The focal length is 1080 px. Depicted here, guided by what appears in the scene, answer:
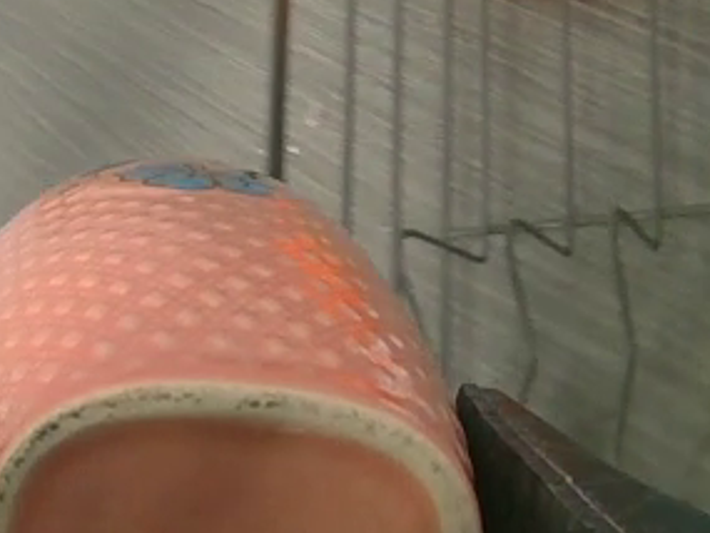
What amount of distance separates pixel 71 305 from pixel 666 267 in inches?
12.32

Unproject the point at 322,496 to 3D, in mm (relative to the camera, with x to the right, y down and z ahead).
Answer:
(-4, 23, 106)

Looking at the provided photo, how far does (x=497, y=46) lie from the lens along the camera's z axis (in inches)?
17.37

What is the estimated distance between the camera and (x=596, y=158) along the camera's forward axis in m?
0.415

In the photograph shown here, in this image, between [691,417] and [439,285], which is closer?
[691,417]

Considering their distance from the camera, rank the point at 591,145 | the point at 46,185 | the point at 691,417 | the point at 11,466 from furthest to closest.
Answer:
the point at 46,185 → the point at 591,145 → the point at 691,417 → the point at 11,466

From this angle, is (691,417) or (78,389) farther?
(691,417)

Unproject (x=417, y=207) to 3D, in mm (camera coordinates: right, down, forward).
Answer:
(23, -23, 443)

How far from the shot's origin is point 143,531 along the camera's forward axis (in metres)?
0.104

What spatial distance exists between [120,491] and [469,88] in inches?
14.13

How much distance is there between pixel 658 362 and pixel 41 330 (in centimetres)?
31.1

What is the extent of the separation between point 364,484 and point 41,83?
1.607 feet

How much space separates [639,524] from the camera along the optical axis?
0.322ft

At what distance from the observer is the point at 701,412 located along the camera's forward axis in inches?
15.03

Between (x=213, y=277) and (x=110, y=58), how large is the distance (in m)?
0.440

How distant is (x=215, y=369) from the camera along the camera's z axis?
104mm

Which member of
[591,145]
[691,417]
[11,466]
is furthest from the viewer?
[591,145]

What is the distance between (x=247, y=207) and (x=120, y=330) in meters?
0.035

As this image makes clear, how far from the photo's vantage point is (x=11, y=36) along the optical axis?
56.9cm

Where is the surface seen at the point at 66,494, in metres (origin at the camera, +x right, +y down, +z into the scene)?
(-0.028, 0.022, 0.102)

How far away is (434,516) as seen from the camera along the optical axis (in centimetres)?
10.8

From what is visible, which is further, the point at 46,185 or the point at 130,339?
the point at 46,185

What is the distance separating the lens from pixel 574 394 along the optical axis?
0.401 meters
